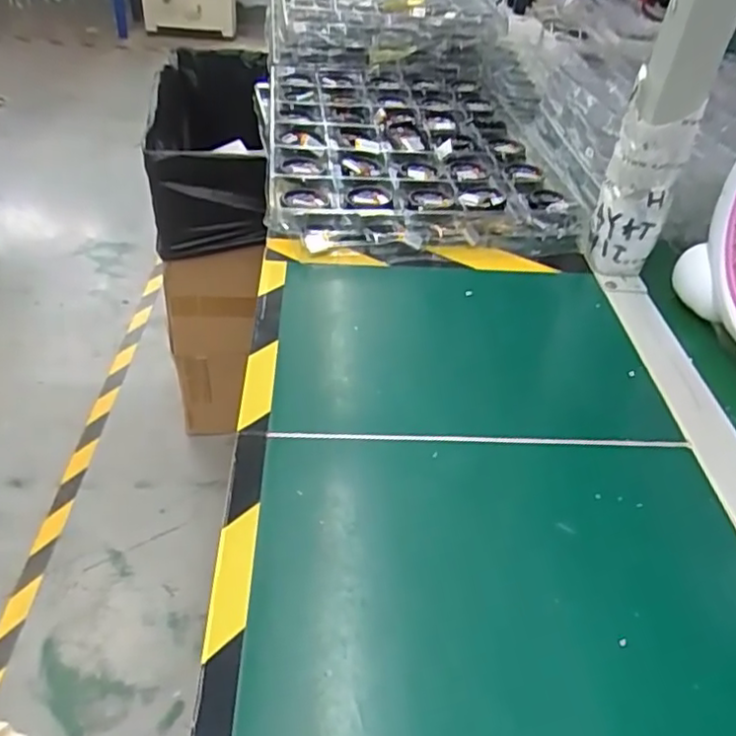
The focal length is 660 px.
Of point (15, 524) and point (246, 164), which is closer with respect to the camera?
point (246, 164)

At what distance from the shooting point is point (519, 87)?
0.905 m

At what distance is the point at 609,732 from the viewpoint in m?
0.299

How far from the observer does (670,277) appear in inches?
23.77

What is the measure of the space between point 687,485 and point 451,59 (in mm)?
737

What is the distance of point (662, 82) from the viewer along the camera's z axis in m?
0.497

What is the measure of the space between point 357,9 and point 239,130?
2.044 ft

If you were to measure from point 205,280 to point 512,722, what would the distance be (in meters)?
0.999

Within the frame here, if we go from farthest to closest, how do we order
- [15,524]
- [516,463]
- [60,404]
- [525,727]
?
1. [60,404]
2. [15,524]
3. [516,463]
4. [525,727]

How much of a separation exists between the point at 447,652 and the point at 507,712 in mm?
38

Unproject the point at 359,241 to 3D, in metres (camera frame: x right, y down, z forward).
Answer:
(-0.008, -0.114, 0.594)

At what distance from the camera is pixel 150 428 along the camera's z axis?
1474mm

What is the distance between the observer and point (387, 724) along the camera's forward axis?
0.976ft

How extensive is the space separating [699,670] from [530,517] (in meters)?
0.110

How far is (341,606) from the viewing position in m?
0.338

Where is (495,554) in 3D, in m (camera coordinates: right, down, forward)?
(0.071, 0.104, 0.367)

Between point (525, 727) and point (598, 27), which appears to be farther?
point (598, 27)

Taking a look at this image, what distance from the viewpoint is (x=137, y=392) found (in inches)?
61.81

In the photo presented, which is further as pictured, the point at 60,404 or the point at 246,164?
the point at 60,404

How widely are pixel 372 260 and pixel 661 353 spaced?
0.845 ft

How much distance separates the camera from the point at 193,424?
143.5cm

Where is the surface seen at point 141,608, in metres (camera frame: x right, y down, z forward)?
(-0.383, 0.407, 1.114)

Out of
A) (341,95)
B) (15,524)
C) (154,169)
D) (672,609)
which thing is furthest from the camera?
(15,524)
